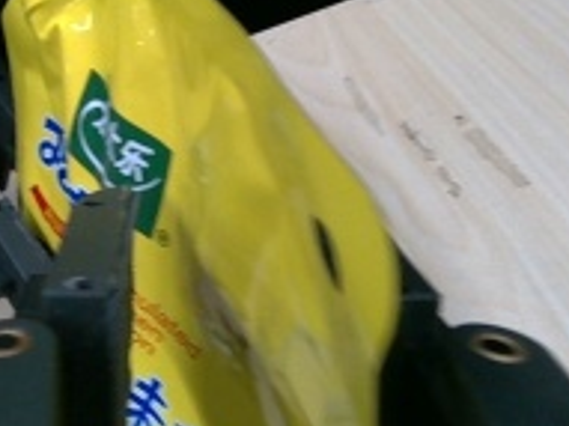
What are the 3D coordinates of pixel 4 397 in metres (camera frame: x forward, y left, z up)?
(0.057, 0.026, -0.017)

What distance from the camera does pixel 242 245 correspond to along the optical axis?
0.087 meters

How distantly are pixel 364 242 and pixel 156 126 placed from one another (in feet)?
0.149

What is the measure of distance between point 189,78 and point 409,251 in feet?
0.646

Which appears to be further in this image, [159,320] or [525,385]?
[159,320]

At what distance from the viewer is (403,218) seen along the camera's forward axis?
0.972 ft

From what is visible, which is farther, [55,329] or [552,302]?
[552,302]

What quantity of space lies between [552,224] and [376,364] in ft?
0.740

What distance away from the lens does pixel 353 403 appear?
0.079 meters

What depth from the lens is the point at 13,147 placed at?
8.36 inches

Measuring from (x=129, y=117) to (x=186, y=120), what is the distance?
23mm

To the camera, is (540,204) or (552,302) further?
(540,204)

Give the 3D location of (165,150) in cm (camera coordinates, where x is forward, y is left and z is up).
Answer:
(11.2, 2.1, 1.1)

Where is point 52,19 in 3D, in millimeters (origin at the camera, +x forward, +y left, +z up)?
(147, 56, 47)

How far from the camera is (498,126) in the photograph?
1.060 feet

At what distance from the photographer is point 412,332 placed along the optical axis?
8.3 cm

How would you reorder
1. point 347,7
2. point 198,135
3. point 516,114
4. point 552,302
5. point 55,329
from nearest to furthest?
point 55,329 → point 198,135 → point 552,302 → point 516,114 → point 347,7

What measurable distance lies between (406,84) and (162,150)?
0.256 meters

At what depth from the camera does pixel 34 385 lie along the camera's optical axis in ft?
0.194

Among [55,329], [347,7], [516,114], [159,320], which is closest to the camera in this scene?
[55,329]

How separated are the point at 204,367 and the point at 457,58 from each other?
28.6cm

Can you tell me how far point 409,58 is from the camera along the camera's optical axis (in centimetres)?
36.1

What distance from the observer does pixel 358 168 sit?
0.316 m
